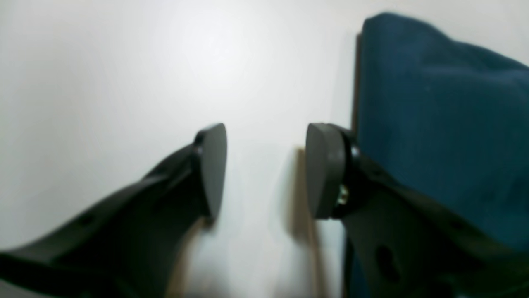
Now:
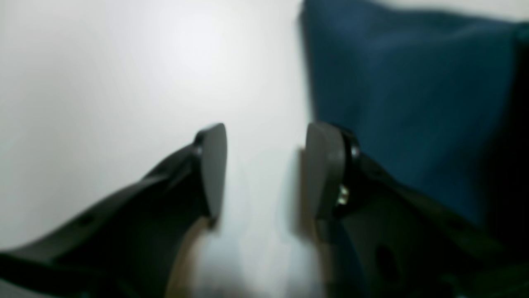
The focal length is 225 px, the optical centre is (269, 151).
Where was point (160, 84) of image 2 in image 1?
[190, 107]
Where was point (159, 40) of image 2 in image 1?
[192, 64]
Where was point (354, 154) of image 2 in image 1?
on the gripper
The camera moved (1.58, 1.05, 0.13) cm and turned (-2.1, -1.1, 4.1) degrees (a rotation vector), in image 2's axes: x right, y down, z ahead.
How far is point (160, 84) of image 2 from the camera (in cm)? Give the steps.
In image 1: (190, 107)
Lens distortion: small
Corrected for the turn = (190, 107) rotated by (2.1, 1.1, -4.1) degrees = (191, 104)
Parallax in x = 191 - 160 = 31 px
Pixels from centre = 191 - 269 = -78 px
Depth = (focal length × move right - pixels from centre × move ahead) / parallax = (225 × 1.58 - (-78) × 0.13) / 31 = (355.5 - (-10.14)) / 31 = 365.64 / 31 = 11.8 cm
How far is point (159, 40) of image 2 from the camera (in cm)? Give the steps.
In image 1: (192, 64)
Lens distortion: small
Corrected for the turn = (192, 64) rotated by (2.1, 1.1, -4.1) degrees = (189, 61)
Parallax in x = 189 - 159 = 30 px
Pixels from centre = 189 - 269 = -80 px
Depth = (focal length × move right - pixels from centre × move ahead) / parallax = (225 × 1.58 - (-80) × 0.13) / 30 = (355.5 - (-10.4)) / 30 = 365.9 / 30 = 12.2 cm
